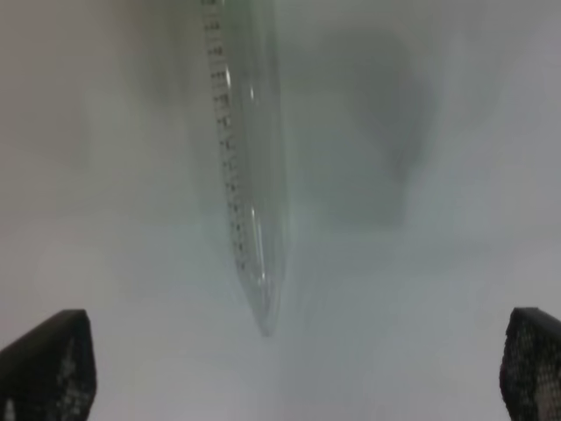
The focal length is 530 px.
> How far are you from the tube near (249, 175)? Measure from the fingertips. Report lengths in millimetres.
About 65 mm.
